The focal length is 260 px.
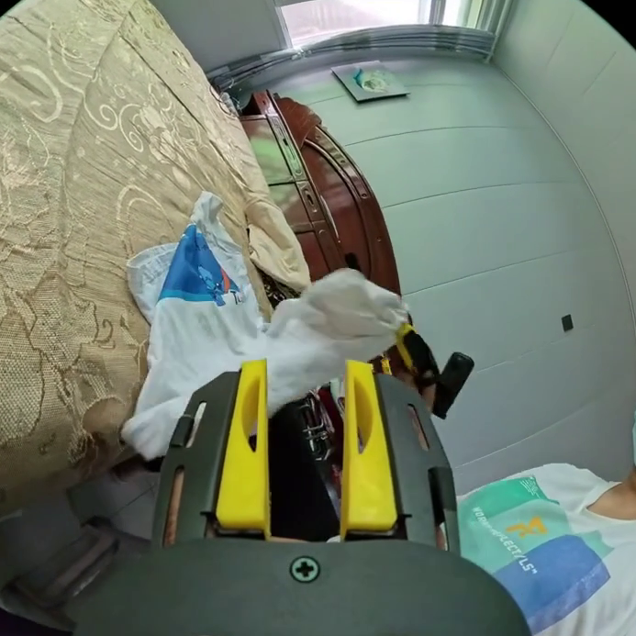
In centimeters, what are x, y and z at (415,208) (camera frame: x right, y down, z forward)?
(79.2, -91.9, 199.8)

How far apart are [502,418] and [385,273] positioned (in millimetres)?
1528

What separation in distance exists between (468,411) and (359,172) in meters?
2.105

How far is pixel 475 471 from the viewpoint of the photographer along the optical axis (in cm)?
175.8

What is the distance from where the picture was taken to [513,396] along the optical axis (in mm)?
1735

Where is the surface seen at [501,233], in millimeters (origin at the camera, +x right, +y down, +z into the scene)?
(1559, -789, 1886)

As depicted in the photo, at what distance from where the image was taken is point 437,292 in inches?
74.82

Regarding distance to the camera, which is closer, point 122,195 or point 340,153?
point 122,195

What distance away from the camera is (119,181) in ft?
1.166

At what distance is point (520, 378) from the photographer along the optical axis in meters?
1.742

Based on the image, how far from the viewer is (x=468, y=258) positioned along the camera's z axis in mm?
1900

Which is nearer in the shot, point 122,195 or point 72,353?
point 72,353

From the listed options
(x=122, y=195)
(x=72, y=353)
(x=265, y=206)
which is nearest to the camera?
(x=72, y=353)

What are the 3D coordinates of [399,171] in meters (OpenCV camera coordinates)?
(0.706, -1.300, 2.056)

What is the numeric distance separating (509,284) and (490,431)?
1.227 metres

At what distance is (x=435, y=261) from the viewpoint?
1.928 metres

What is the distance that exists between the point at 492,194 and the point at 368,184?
1.144 metres

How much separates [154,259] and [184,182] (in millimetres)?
391

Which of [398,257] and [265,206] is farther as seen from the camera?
[398,257]

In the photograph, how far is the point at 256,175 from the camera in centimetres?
160.8

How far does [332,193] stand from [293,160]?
41.9 centimetres

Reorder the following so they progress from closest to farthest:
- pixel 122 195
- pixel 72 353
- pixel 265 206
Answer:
pixel 72 353 → pixel 122 195 → pixel 265 206

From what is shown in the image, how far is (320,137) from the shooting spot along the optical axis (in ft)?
6.908
